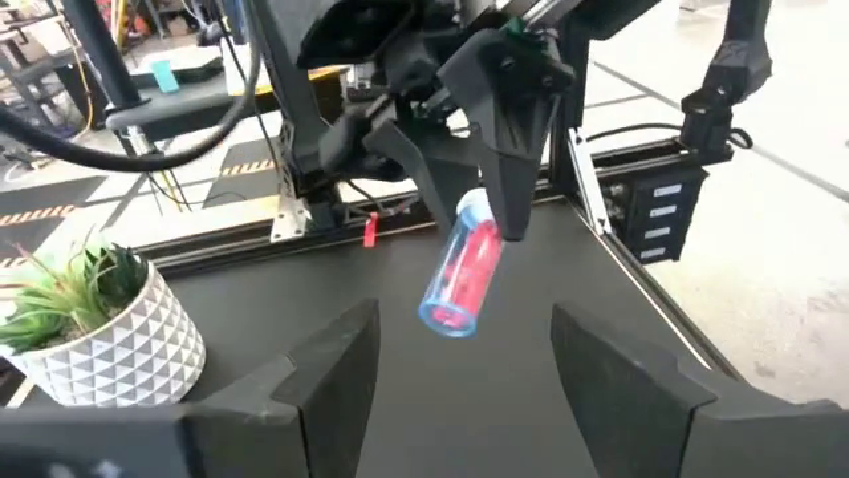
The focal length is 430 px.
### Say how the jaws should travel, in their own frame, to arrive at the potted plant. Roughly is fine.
11 inches left / 6 inches down / 8 inches forward.

